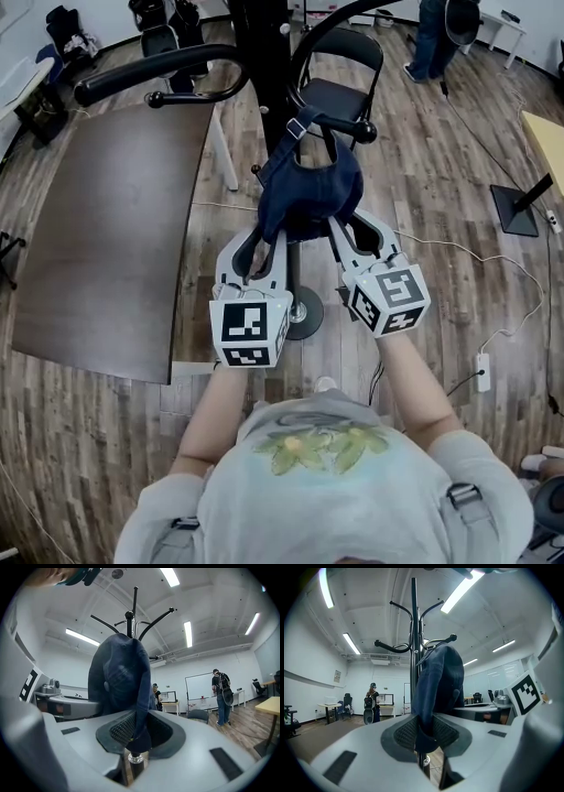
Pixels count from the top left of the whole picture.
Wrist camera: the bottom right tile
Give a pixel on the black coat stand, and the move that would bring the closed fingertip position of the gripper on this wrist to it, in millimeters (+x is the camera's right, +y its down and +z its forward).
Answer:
(414,629), offset (-38, -214, 70)

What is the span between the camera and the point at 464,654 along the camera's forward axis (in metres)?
3.98

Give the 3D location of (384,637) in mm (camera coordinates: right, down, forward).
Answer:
(-1665, -1787, 2213)

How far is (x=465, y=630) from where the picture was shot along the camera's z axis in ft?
7.19

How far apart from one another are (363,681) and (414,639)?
13.644 ft

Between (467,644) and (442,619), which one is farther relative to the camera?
(467,644)

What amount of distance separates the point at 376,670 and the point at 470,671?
607.7 centimetres

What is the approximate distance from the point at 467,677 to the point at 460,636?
9.909 ft

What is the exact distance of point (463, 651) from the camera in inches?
142.31

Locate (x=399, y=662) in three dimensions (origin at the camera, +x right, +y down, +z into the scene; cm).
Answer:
(-130.5, -96.5, 335.7)

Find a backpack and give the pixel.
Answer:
[371,704]

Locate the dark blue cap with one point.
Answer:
[440,684]

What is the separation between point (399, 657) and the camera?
9.846ft

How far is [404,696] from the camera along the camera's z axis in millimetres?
2789

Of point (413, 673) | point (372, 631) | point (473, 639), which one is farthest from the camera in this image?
point (473, 639)

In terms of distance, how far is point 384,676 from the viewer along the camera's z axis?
128.62 inches

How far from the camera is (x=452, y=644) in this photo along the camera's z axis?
10.251 feet

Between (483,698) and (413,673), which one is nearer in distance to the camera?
(413,673)

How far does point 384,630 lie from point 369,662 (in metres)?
2.22

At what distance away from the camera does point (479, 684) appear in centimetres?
348.3
